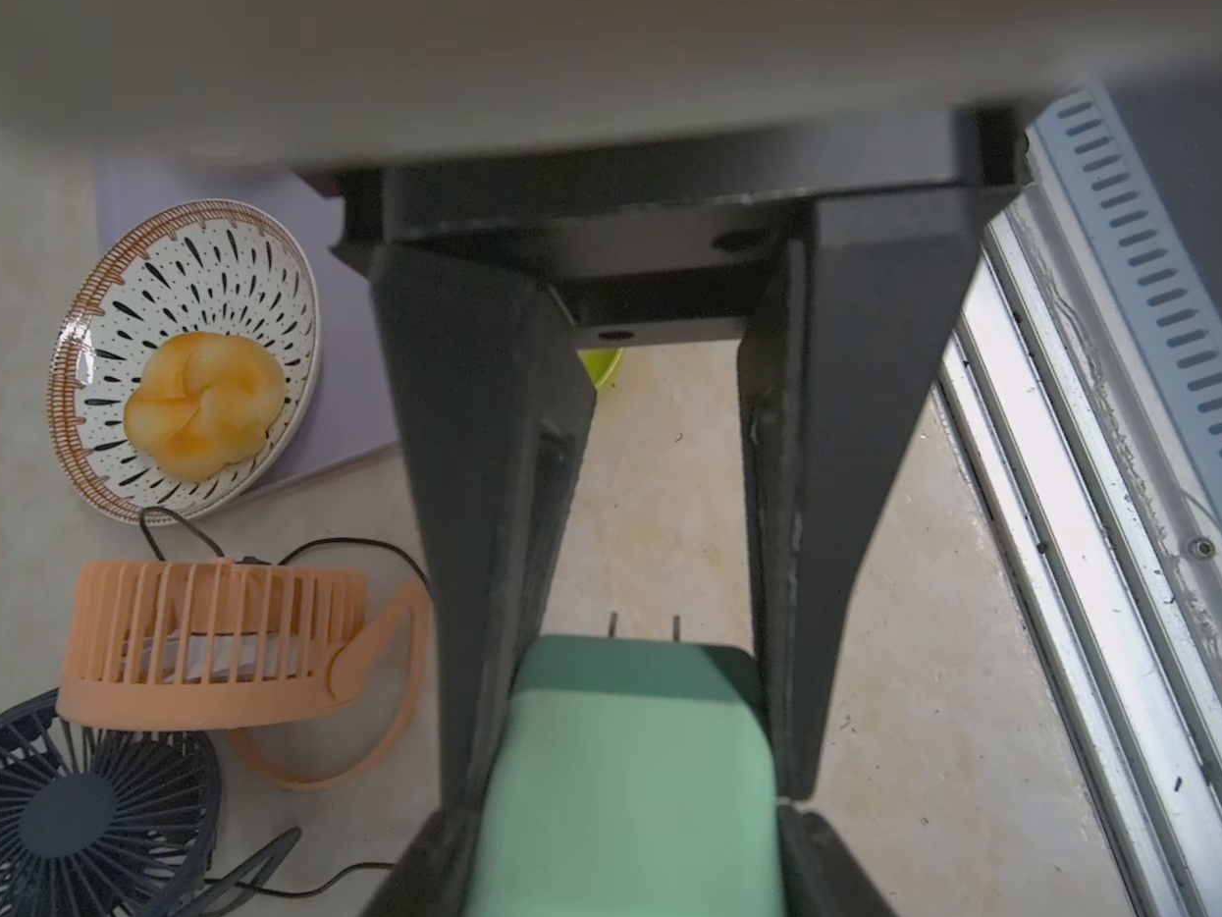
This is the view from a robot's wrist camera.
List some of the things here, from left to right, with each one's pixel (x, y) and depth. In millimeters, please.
1. yellow bread bun: [203, 404]; 394 mm
2. white patterned bowl: [219, 266]; 444 mm
3. orange desk fan: [232, 646]; 277 mm

